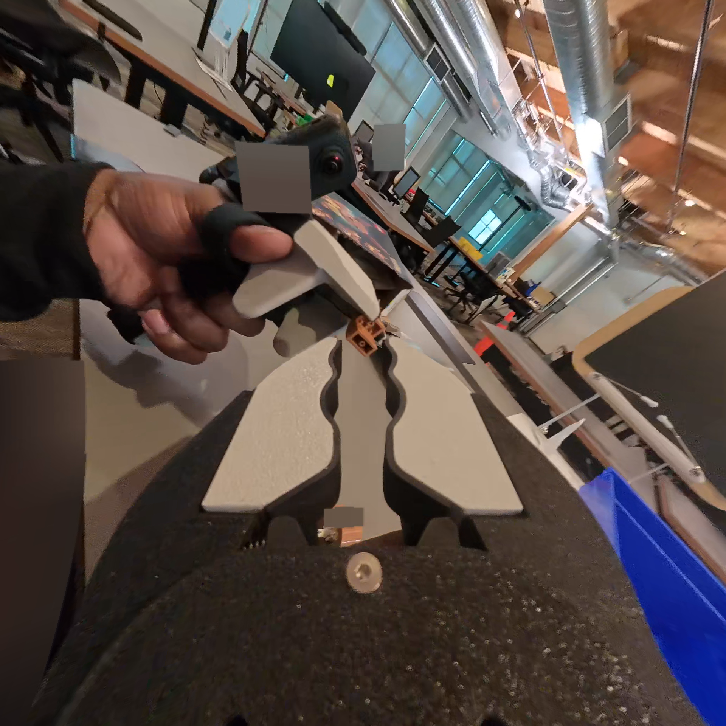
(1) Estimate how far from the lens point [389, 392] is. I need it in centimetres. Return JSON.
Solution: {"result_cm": 10.4}
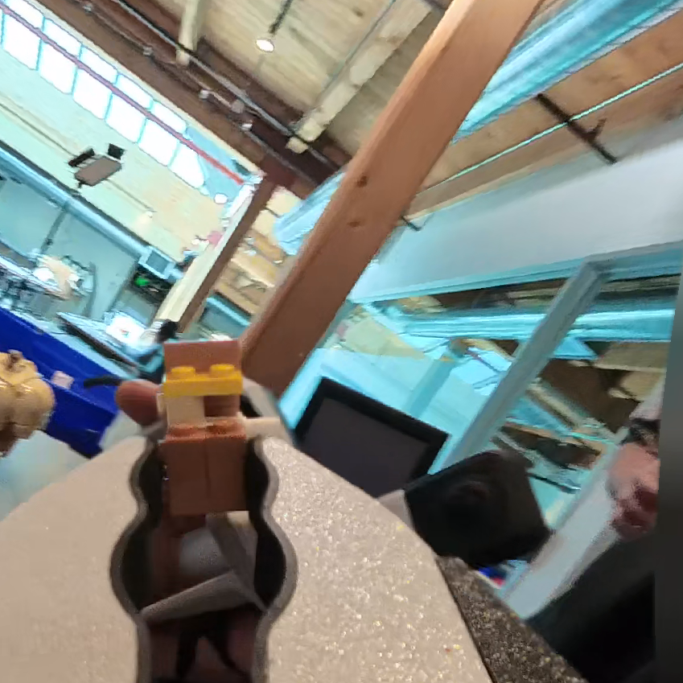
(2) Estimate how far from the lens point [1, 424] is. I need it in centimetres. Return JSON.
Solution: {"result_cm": 42.5}
